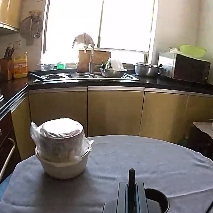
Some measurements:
the counter at pixel (183, 169) camera range = 0.54 m
3D dist the spot at (195, 142) to the spot at (182, 36) = 1.23 m
front-most of the spot at (173, 124), the spot at (182, 36) = The spot at (173, 124)
